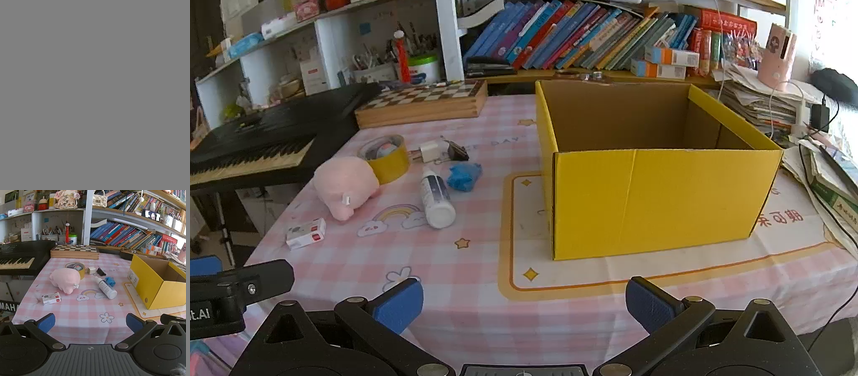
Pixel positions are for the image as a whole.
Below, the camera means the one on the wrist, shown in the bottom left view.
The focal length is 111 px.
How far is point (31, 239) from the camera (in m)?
0.73
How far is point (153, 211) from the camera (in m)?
0.58
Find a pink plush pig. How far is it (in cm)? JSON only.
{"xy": [65, 280], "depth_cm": 32.5}
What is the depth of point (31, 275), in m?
0.48
